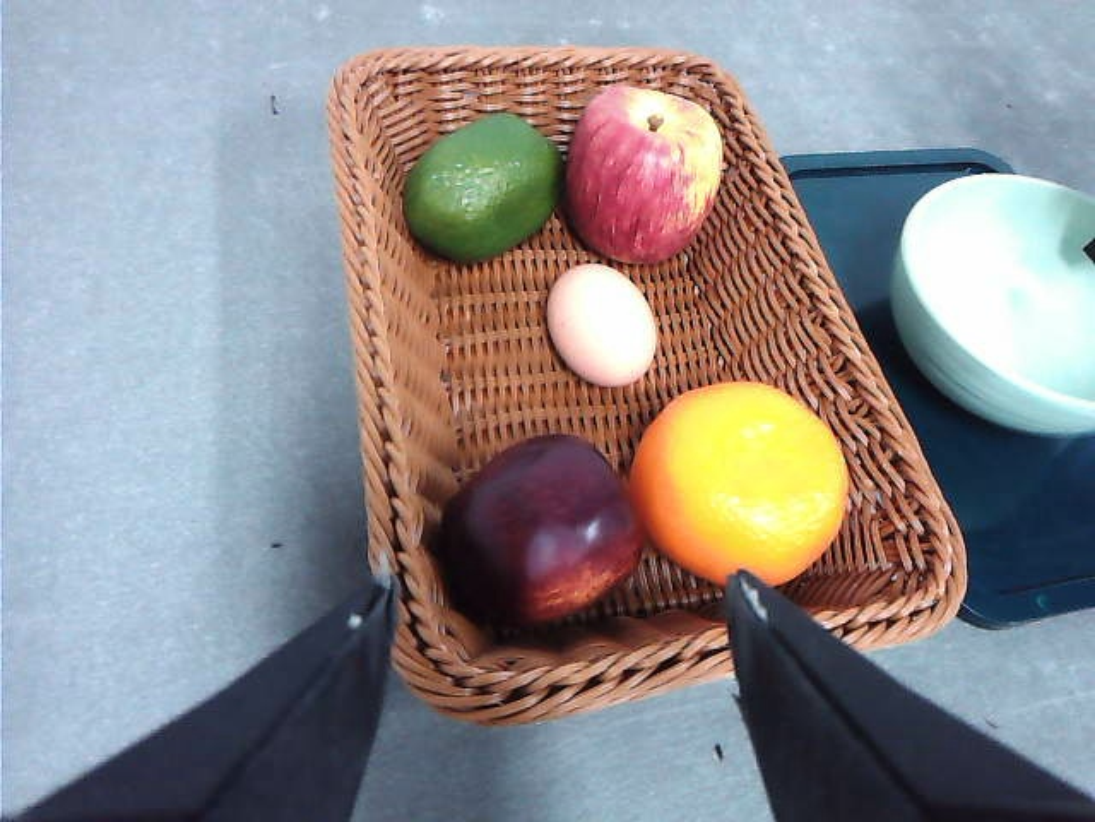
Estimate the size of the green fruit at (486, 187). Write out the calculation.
Real span ≈ 7.5 cm
Opposite edges: (410, 225), (557, 152)
Span in pixels = √((557 - 410)² + (225 - 152)²) = 164 px
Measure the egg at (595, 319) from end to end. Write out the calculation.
Real span ≈ 5.4 cm
Opposite edges: (557, 281), (646, 370)
Span in pixels = √((646 - 557)² + (370 - 281)²) = 126 px
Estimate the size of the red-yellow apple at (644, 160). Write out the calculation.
Real span ≈ 7.5 cm
Opposite edges: (619, 258), (663, 93)
Span in pixels = √((663 - 619)² + (258 - 93)²) = 171 px
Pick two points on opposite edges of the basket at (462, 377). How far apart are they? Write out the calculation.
Real span ≈ 19.7 cm
Opposite edges: (359, 407), (844, 302)
Span in pixels = √((844 - 359)² + (407 - 302)²) = 496 px
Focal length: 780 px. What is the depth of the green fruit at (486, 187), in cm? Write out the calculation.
Distance from the camera = focal length × real span / span in pixels = 780 × 7.5 / 164 = 35.7 cm
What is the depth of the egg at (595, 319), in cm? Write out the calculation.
Distance from the camera = focal length × real span / span in pixels = 780 × 5.4 / 126 = 33.4 cm
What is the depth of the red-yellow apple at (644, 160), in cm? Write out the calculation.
Distance from the camera = focal length × real span / span in pixels = 780 × 7.5 / 171 = 34.2 cm
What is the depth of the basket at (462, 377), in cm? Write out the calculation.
Distance from the camera = focal length × real span / span in pixels = 780 × 19.7 / 496 = 31.0 cm
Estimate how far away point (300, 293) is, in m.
0.36
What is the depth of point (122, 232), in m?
0.37
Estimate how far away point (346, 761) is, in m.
0.10
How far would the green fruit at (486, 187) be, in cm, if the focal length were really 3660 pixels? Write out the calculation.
Distance from the camera = focal length × real span / span in pixels = 3660 × 7.5 / 164 = 167.4 cm
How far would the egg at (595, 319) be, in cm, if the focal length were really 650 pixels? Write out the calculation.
Distance from the camera = focal length × real span / span in pixels = 650 × 5.4 / 126 = 27.9 cm
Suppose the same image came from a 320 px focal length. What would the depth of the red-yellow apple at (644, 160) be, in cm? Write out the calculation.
Distance from the camera = focal length × real span / span in pixels = 320 × 7.5 / 171 = 14.0 cm
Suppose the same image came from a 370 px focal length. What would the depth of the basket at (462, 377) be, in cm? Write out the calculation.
Distance from the camera = focal length × real span / span in pixels = 370 × 19.7 / 496 = 14.7 cm
